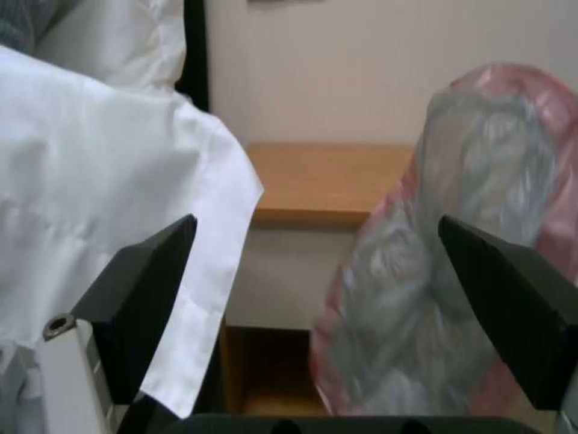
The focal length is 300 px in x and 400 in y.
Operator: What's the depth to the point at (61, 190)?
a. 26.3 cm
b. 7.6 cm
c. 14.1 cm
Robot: c
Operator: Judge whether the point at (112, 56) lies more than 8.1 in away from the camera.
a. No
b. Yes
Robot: b
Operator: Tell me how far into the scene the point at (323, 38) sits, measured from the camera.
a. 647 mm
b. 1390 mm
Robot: a
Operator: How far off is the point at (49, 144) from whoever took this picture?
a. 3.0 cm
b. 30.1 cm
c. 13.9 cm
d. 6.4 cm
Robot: c
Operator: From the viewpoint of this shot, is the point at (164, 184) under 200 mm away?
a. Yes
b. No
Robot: a
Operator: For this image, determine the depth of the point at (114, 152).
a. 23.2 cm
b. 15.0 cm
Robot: b
